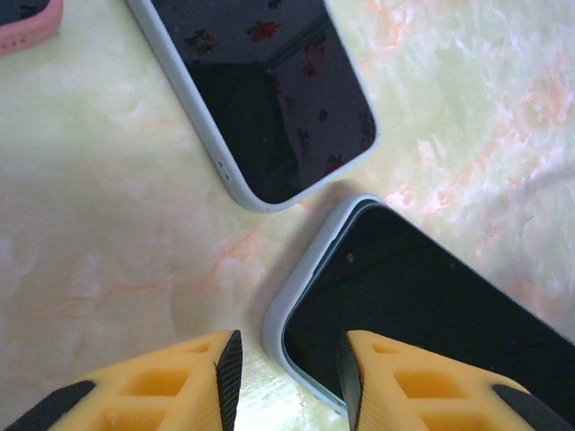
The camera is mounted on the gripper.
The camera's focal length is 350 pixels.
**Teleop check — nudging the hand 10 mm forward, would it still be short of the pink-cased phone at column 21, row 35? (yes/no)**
Yes.

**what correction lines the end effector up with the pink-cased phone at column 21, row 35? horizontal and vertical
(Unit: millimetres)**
67 mm left, then 69 mm up.

